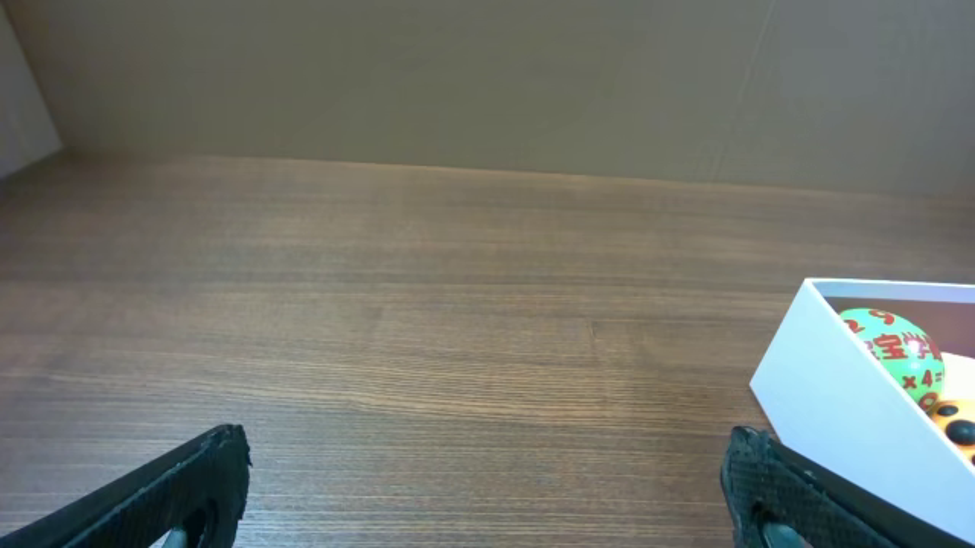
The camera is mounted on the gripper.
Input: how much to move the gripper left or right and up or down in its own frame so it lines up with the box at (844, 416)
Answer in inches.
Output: Aligning the claw with the box at (844, 416) in gripper coordinates takes 7.1 in right and 4.0 in down.
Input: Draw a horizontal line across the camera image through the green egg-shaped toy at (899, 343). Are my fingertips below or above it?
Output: In the camera image, the fingertips are below the green egg-shaped toy at (899, 343).
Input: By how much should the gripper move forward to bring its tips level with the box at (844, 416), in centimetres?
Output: Depth-wise, along the approach, the box at (844, 416) lies in front of the fingers by 12.1 cm.
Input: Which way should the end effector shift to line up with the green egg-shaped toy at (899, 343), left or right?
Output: In the photo, the green egg-shaped toy at (899, 343) is found to the right of the gripper.
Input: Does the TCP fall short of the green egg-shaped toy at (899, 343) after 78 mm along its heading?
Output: yep
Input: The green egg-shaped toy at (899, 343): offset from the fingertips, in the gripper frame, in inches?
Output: Measured from the fingertips in gripper coordinates, the green egg-shaped toy at (899, 343) lies 8.5 in right, 2.9 in down and 5.7 in forward.
